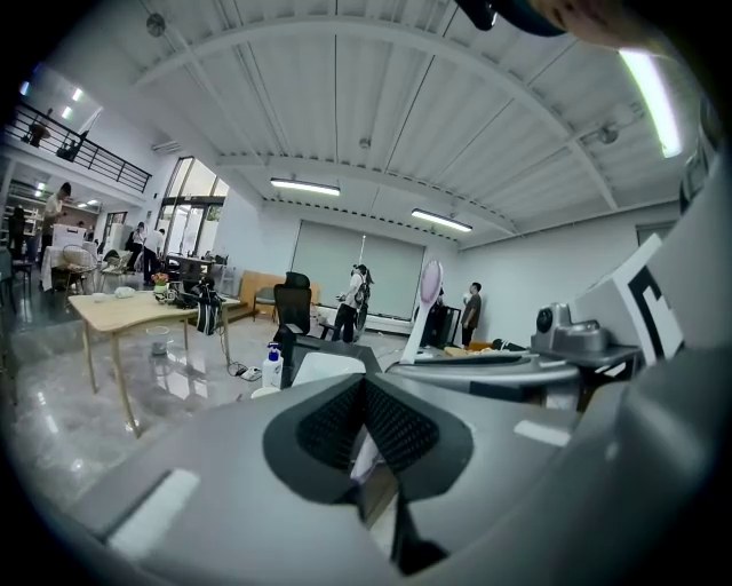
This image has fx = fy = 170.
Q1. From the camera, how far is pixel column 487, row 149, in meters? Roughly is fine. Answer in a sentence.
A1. Pixel column 487, row 149 sits 1.38 meters from the camera.

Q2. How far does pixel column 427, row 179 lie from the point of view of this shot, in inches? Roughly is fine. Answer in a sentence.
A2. Pixel column 427, row 179 has a depth from the camera of 89 inches.

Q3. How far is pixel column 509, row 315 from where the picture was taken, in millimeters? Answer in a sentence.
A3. Along the camera's viewing axis, pixel column 509, row 315 is 2823 millimeters out.

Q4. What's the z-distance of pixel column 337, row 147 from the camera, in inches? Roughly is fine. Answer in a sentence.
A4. Seen from the camera, pixel column 337, row 147 lies at a depth of 75 inches.

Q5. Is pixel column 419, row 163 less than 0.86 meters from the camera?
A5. no

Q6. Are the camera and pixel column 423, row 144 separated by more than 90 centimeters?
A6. yes

